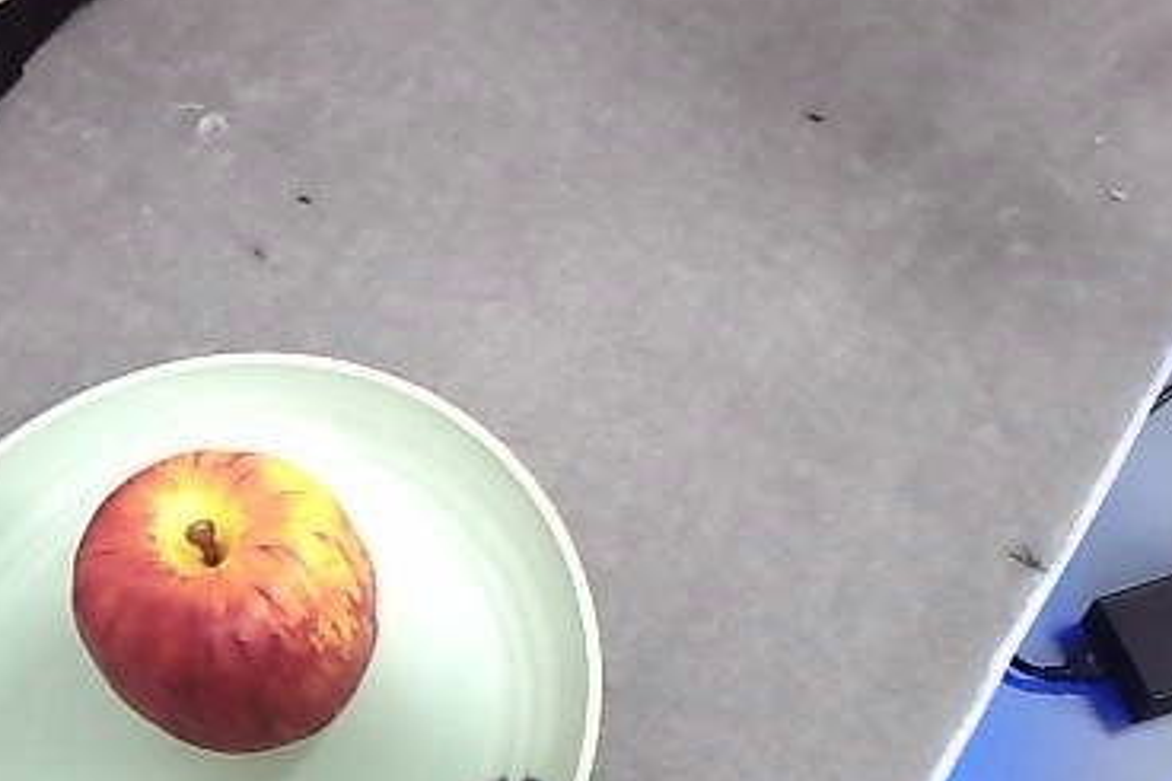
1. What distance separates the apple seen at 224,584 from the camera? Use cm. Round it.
Roughly 33cm.
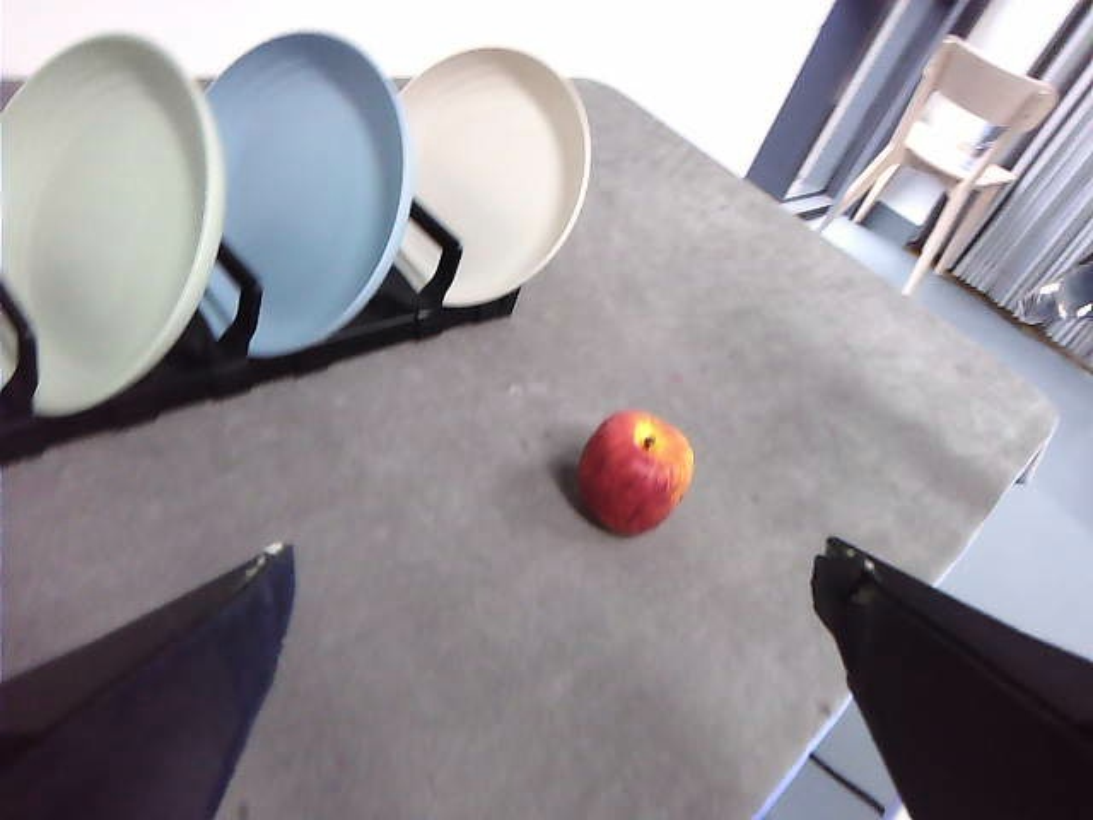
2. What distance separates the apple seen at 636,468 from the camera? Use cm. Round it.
Roughly 47cm.
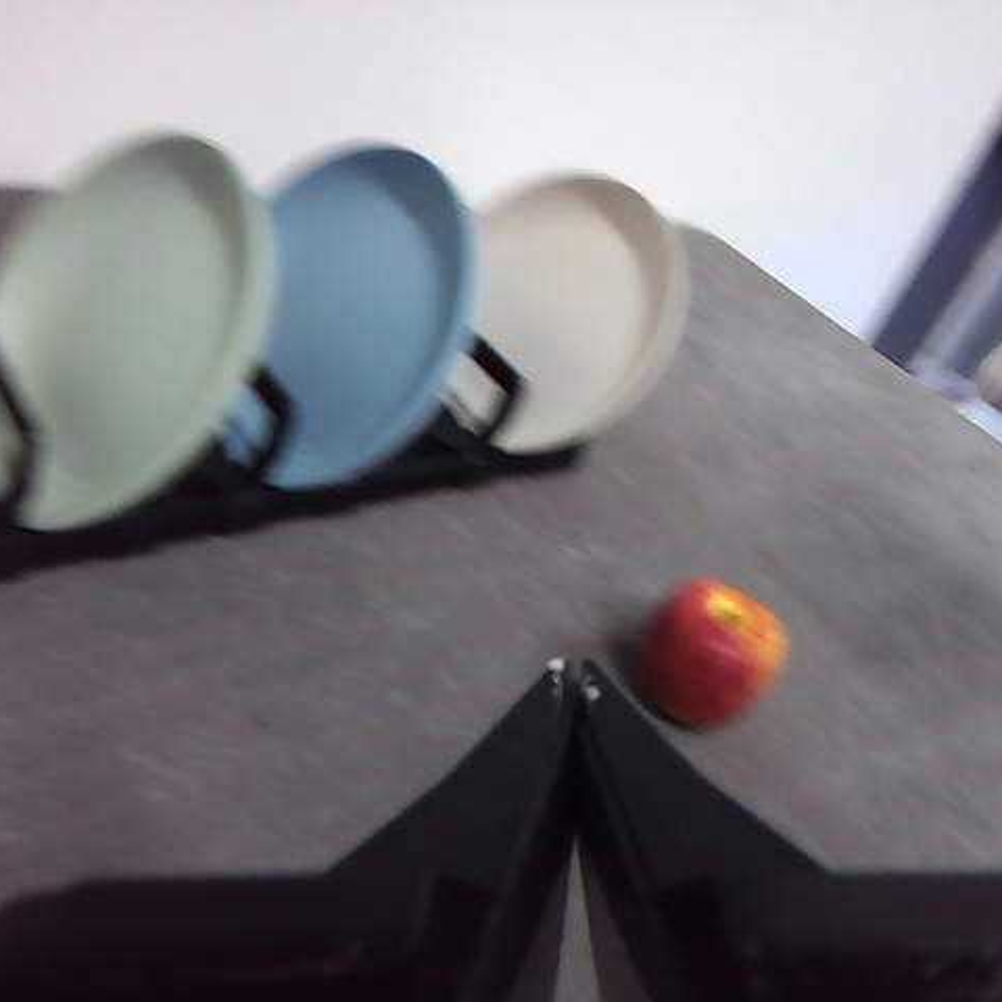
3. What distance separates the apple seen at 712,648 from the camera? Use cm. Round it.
Roughly 48cm.
